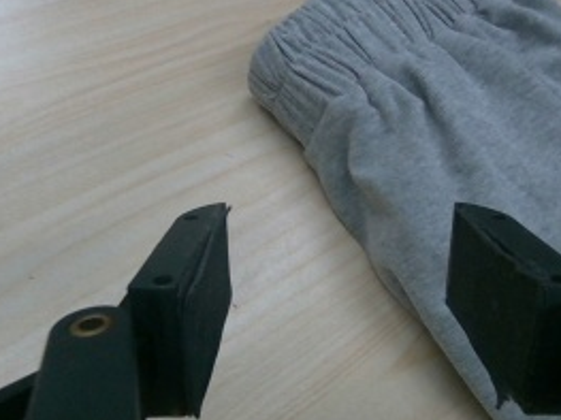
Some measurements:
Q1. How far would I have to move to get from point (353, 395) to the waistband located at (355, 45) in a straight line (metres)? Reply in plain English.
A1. The waistband located at (355, 45) lies at a distance from point (353, 395) of about 0.145 metres.

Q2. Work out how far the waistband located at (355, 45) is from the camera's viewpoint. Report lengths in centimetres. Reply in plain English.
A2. Relative to the camera, the waistband located at (355, 45) sits at a depth of 20.3 centimetres.

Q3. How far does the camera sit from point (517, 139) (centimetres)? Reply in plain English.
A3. The estimated depth of point (517, 139) from the camera is 21.2 centimetres.

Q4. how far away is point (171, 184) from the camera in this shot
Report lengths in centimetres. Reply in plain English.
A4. The camera sees point (171, 184) at a depth of 19.2 centimetres.

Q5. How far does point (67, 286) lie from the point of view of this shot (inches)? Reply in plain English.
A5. Point (67, 286) is at a depth of 6.6 inches.

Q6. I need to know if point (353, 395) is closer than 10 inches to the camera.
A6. Yes

